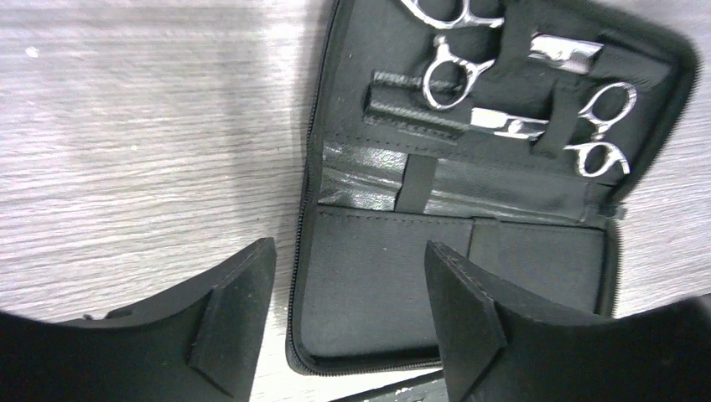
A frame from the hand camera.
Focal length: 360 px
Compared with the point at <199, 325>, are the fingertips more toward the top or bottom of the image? top
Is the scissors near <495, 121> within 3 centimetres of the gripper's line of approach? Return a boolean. false
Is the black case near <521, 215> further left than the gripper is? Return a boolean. false
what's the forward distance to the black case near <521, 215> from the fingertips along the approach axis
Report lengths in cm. approximately 5.3 centimetres
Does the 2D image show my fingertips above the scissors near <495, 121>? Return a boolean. false
